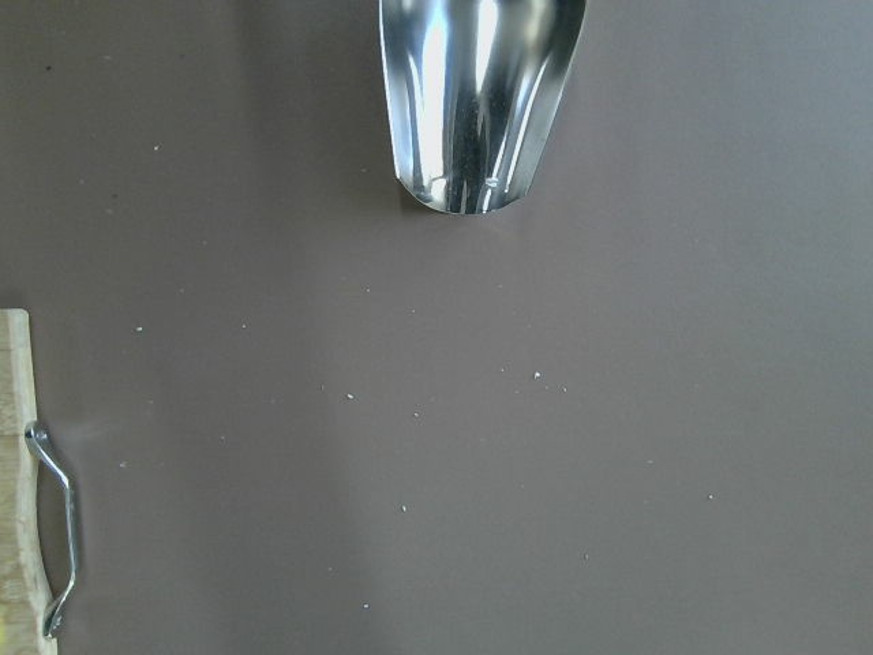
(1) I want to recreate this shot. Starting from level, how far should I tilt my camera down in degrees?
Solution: 85
